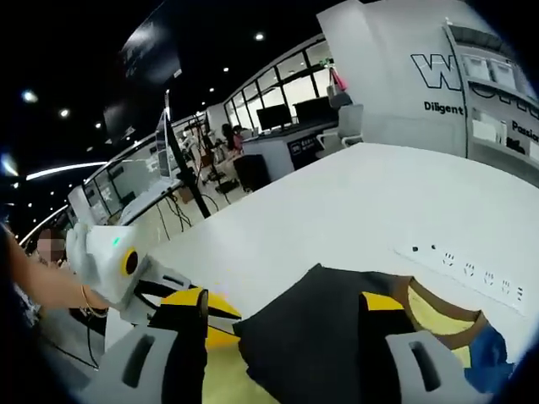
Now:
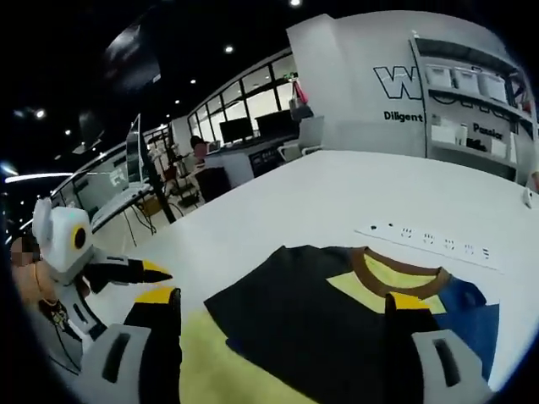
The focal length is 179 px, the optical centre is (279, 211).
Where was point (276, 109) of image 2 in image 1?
[314, 96]
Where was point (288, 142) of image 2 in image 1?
[328, 130]
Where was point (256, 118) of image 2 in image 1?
[294, 105]
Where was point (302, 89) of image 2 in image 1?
[339, 75]
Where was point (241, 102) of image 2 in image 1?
[278, 89]
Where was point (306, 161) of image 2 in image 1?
[344, 156]
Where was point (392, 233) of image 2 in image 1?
[433, 258]
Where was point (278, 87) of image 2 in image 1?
[315, 73]
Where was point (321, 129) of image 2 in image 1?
[361, 118]
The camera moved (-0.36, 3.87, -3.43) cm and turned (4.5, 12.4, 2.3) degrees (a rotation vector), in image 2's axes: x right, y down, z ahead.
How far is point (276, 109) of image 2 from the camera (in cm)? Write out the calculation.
In image 1: (314, 96)
Lens distortion: too large to triangulate
Depth by eye ≈ 329.1 cm
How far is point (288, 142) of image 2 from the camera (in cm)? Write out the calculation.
In image 1: (328, 130)
Lens distortion: too large to triangulate
Depth by eye ≈ 224.1 cm
